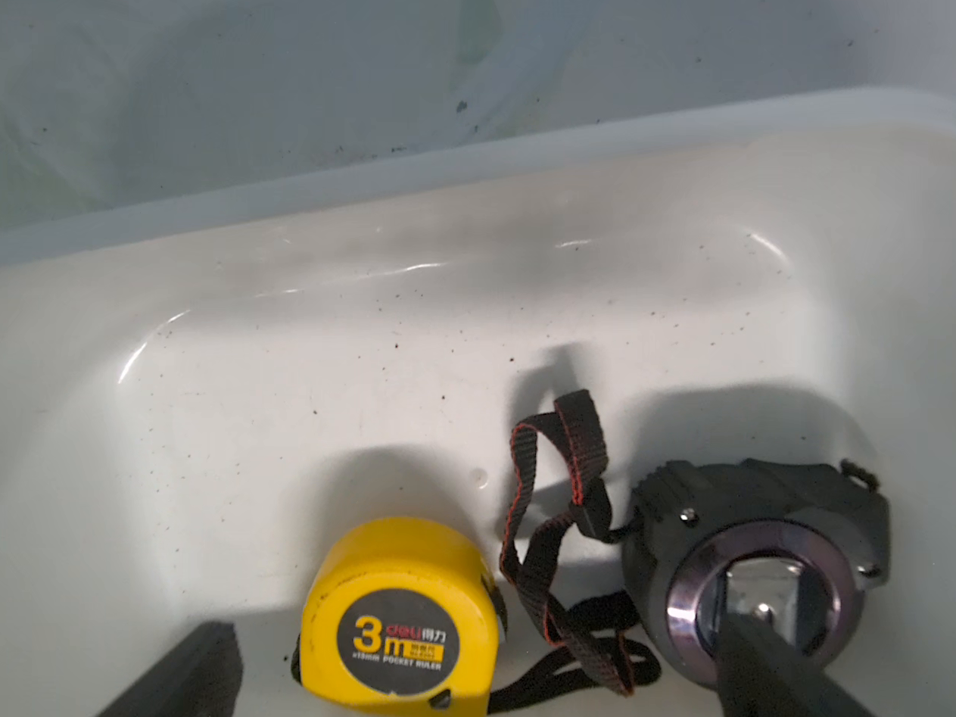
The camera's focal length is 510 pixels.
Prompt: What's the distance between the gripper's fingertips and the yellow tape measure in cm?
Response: About 5.6 cm straight-line.

